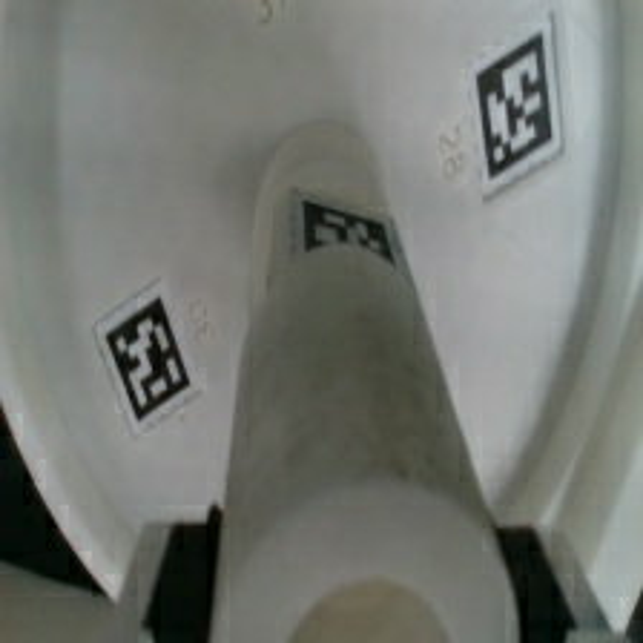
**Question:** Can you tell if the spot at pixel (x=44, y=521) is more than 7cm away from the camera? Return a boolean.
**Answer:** True

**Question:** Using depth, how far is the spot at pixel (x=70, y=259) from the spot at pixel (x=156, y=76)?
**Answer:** 4.5cm

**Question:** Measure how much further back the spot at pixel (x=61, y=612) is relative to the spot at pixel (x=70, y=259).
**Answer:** 2.3cm

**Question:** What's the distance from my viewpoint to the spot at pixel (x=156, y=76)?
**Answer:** 13.5cm

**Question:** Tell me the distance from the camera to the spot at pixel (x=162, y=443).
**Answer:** 16.5cm

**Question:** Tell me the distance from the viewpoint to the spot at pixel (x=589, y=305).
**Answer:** 15.8cm

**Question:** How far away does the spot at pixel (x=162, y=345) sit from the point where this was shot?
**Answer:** 15.6cm

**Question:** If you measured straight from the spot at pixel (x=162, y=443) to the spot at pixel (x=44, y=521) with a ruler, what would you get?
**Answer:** 5.1cm

